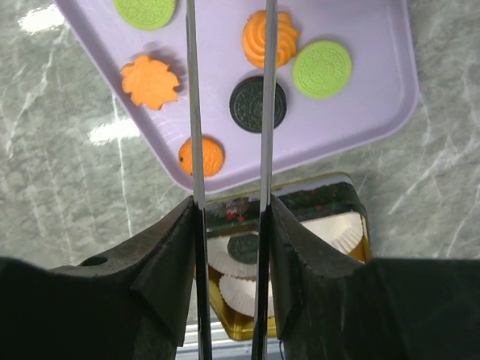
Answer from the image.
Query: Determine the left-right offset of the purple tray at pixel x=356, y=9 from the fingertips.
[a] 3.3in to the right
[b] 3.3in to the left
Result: a
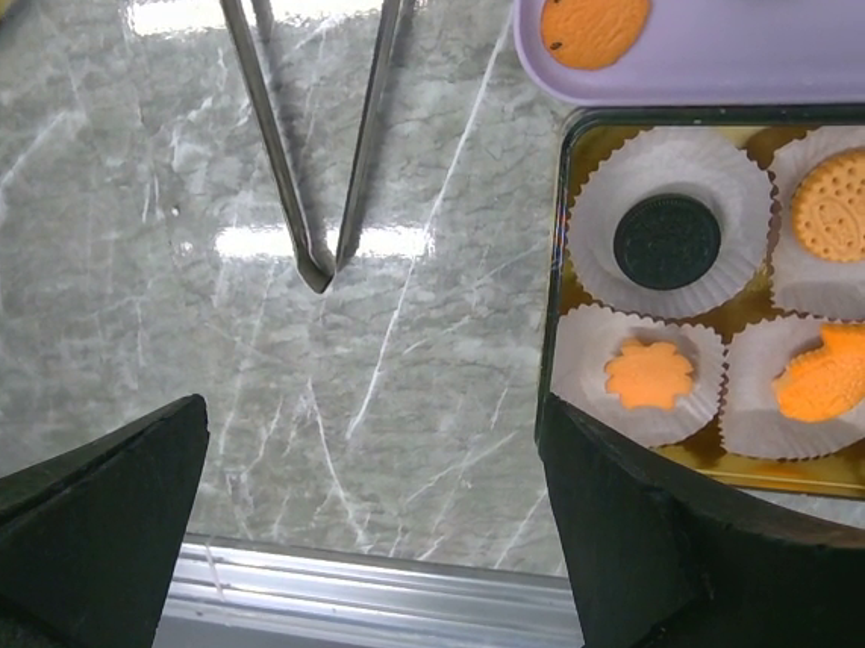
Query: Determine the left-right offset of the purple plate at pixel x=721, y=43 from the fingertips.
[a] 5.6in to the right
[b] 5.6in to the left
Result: a
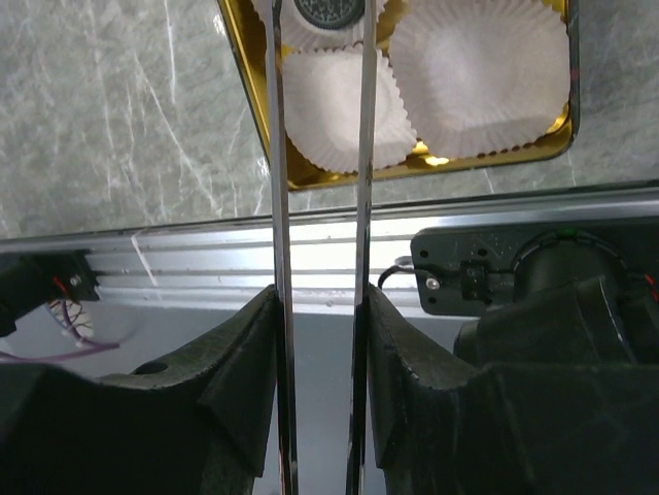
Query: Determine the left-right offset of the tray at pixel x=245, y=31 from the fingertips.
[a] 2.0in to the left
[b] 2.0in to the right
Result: a
